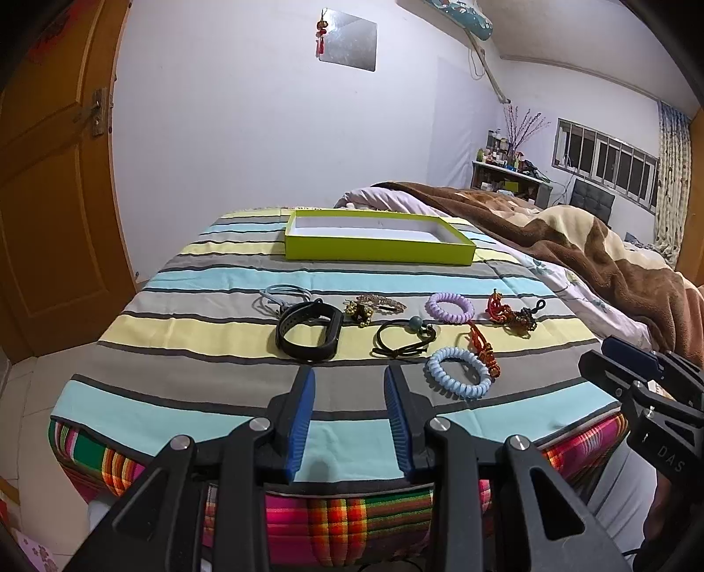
pixel (322, 379) camera distance - 7.6 inches.
lens-to-pixel (551, 158) distance - 68.6 inches.
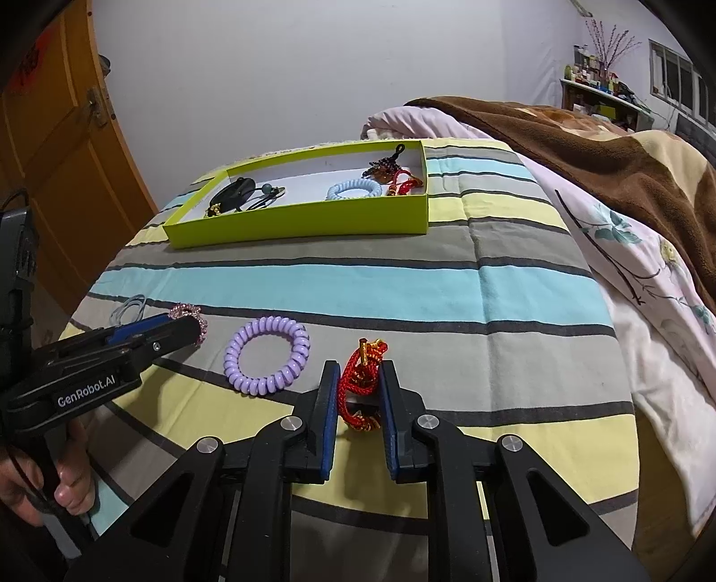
pixel (266, 471) camera distance - 2.2 inches.
lens-to-pixel (195, 140) distance - 37.9 inches.
